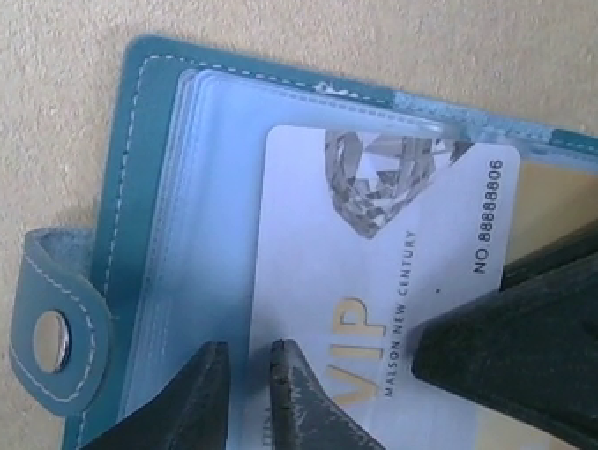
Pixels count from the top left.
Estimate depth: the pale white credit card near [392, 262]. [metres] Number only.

0.150

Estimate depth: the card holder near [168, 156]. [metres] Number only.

0.136

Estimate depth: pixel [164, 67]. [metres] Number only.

0.135

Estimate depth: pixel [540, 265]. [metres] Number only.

0.156

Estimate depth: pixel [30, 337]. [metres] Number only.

0.137

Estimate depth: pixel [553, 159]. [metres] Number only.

0.164

